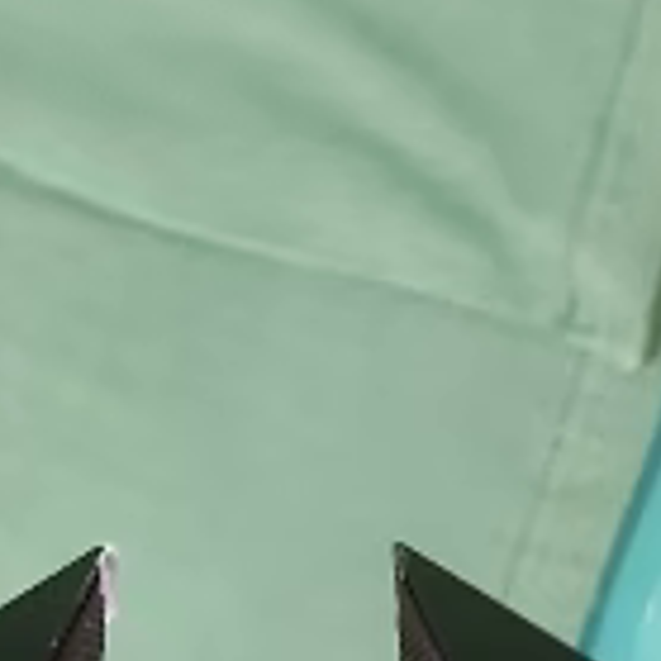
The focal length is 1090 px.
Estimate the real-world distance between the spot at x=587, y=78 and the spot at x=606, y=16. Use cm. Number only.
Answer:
1.5
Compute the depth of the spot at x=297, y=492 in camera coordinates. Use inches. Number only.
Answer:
13.0
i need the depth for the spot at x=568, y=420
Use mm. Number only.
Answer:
309
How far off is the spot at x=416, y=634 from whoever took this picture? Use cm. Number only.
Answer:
16.3
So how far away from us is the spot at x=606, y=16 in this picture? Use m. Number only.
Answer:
0.295
